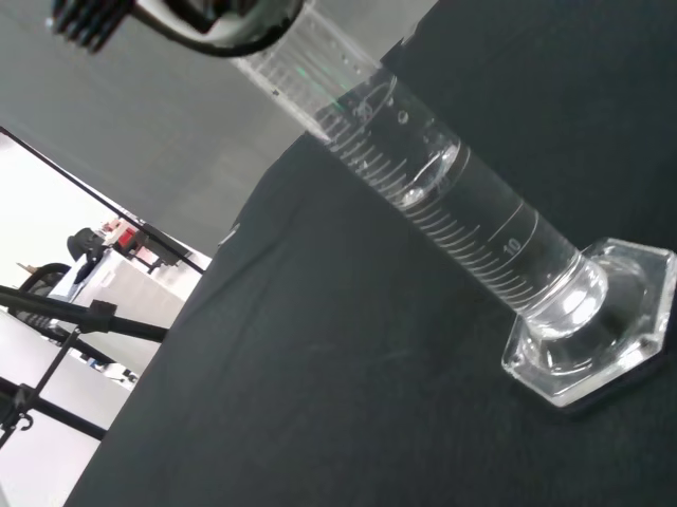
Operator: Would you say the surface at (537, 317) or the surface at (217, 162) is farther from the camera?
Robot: The surface at (217, 162).
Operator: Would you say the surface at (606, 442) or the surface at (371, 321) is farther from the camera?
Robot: The surface at (371, 321).
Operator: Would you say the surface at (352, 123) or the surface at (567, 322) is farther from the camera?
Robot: The surface at (567, 322).
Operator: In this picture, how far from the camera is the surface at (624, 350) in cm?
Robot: 18.7 centimetres.
